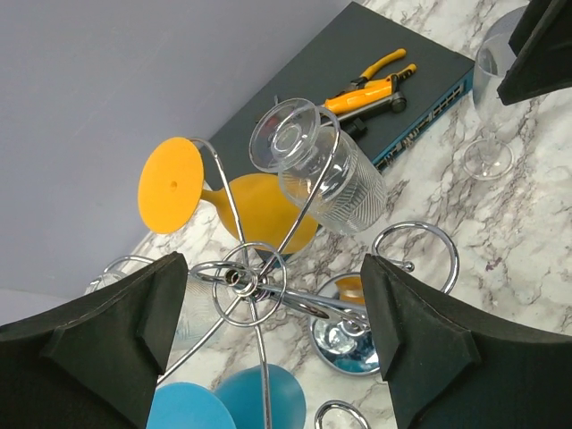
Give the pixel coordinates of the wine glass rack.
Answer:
(241,282)

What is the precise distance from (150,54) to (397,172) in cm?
42.8

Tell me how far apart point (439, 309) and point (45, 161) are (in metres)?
0.622

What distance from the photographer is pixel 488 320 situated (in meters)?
0.079

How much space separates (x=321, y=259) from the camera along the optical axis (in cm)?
56.2

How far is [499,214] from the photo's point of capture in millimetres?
479

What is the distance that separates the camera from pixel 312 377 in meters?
0.506

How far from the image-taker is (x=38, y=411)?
65mm

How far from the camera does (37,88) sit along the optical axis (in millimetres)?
474

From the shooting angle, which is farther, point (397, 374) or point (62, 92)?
point (62, 92)

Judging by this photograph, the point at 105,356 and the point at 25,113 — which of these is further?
the point at 25,113

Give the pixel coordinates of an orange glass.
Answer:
(259, 210)

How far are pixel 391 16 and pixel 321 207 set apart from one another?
1.925 ft

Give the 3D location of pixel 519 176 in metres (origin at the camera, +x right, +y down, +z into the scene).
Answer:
(0.323, -0.059, 0.485)

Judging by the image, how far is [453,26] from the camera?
60.9 cm

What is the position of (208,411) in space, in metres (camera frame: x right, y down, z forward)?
(-0.046, 0.110, 0.199)

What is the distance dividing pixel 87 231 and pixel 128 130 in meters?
0.213

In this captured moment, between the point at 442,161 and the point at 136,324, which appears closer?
the point at 136,324

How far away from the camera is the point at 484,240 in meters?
0.475
